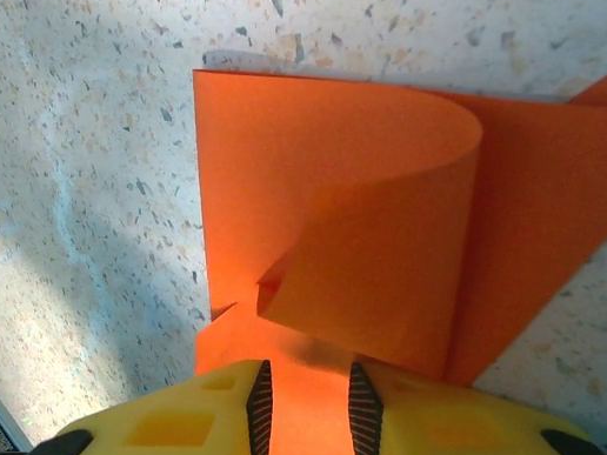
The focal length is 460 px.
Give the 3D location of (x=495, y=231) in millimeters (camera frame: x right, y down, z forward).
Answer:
(27, 0, 64)

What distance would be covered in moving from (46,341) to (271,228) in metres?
0.20

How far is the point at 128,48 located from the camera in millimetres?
111

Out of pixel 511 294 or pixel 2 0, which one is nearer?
pixel 511 294

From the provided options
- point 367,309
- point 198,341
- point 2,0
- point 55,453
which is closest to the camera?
point 55,453

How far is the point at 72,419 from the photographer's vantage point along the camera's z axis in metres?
0.25

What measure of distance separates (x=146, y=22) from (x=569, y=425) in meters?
0.11

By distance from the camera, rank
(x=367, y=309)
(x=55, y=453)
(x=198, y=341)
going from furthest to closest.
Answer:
(x=198, y=341)
(x=367, y=309)
(x=55, y=453)

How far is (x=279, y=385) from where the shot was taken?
10.5 centimetres

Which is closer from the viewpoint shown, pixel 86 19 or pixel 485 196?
pixel 485 196

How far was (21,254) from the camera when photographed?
221mm

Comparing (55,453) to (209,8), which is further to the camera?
(209,8)

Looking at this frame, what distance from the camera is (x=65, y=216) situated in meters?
0.17

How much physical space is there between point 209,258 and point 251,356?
2.5 cm

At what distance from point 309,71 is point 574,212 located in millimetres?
47

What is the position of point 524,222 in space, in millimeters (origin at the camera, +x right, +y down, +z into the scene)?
(29, -1, 61)

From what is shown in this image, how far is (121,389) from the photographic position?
18.6 cm

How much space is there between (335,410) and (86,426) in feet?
0.16

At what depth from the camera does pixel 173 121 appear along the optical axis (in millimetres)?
109

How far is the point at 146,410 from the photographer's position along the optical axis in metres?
0.07

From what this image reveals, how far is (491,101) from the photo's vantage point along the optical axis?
6.0 cm

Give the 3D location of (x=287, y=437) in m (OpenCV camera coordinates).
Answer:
(-0.004, 0.049, 0.109)

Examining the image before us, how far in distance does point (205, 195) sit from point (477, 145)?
6.3 cm
